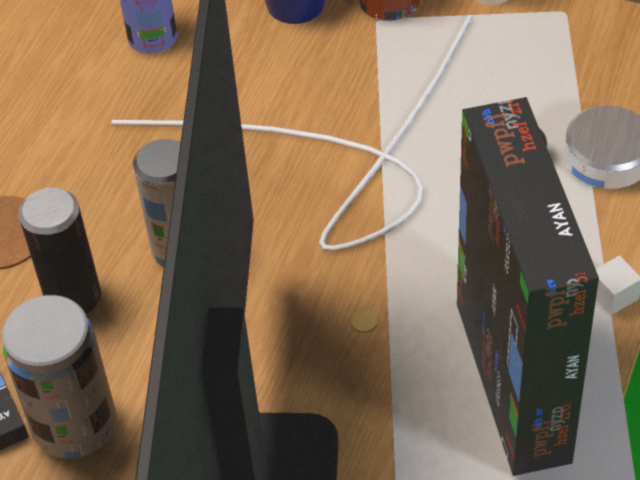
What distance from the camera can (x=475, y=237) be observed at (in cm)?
134.4

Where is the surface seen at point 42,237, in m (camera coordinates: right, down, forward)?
(-0.240, -0.002, 1.415)

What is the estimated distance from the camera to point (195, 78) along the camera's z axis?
1.13 metres

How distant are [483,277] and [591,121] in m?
0.31

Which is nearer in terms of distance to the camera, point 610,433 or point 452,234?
point 610,433

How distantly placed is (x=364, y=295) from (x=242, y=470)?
1.042 ft

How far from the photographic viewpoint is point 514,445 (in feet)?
4.44

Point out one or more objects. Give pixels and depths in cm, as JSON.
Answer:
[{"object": "can", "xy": [60, 246], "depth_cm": 142.8}, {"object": "jar", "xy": [59, 376], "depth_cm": 132.1}]

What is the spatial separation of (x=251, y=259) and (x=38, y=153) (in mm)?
261

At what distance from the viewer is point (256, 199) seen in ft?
5.23

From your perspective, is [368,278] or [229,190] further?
[368,278]

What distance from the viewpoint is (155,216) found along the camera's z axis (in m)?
1.48

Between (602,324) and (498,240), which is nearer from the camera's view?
(498,240)

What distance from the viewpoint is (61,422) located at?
1370 mm

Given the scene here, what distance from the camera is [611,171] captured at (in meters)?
1.55

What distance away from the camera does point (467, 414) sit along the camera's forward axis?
56.30 inches

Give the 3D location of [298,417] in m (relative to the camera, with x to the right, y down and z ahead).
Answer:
(-0.019, 0.155, 1.425)

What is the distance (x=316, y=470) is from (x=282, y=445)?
0.04m
